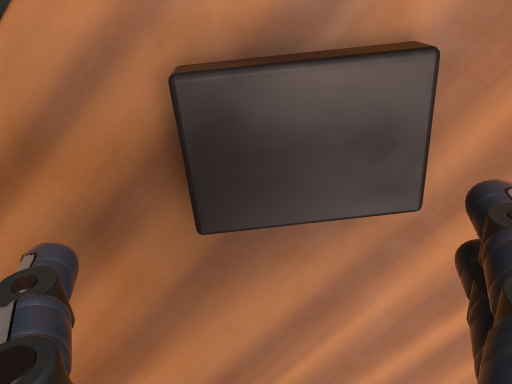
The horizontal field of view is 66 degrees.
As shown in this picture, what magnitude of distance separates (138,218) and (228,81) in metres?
0.08

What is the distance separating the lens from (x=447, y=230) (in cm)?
18.8

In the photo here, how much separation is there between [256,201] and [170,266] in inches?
2.47

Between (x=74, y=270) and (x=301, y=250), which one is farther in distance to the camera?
(x=301, y=250)

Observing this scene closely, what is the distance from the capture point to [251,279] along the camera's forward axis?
0.19m

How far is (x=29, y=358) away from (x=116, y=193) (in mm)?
100

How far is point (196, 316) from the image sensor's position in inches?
7.97

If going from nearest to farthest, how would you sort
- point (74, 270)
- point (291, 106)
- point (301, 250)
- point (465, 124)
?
point (74, 270) < point (291, 106) < point (465, 124) < point (301, 250)

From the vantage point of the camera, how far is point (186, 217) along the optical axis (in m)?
0.17

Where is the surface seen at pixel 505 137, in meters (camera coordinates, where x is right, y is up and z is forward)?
(0.106, 0.023, 0.168)

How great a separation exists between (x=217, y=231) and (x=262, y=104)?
0.176 ft

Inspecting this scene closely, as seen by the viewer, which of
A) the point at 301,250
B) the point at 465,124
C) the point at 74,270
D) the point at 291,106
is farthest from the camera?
the point at 301,250

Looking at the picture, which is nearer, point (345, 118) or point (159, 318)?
point (345, 118)

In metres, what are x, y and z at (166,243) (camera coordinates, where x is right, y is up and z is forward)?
(-0.041, -0.024, 0.181)

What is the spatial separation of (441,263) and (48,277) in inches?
6.89

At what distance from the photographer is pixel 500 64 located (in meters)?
0.15

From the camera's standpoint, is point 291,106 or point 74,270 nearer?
point 74,270

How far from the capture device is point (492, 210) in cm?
9.3

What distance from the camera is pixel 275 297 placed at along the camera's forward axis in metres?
0.20

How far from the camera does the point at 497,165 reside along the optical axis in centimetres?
17.3

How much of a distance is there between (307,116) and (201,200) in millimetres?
50

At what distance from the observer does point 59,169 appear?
0.16m

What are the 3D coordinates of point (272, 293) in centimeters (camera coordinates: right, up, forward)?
(0.8, -5.1, 19.9)
